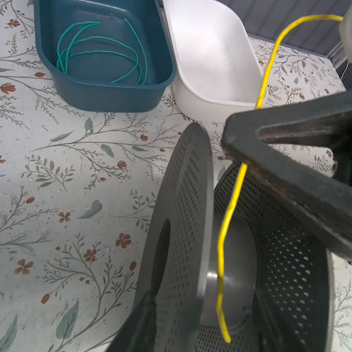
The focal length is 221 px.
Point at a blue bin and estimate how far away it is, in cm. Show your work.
Location: (107, 93)
Endpoints: (35, 45), (171, 45)
Size in pixels = 171 − 35 = 136 px
Actual size ≈ 16.8 cm
Depth = focal length × actual size ÷ size in pixels = 221 × 16.8 ÷ 136 = 27.3 cm
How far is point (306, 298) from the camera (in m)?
0.127
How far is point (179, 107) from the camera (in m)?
0.363
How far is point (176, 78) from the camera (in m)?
0.336
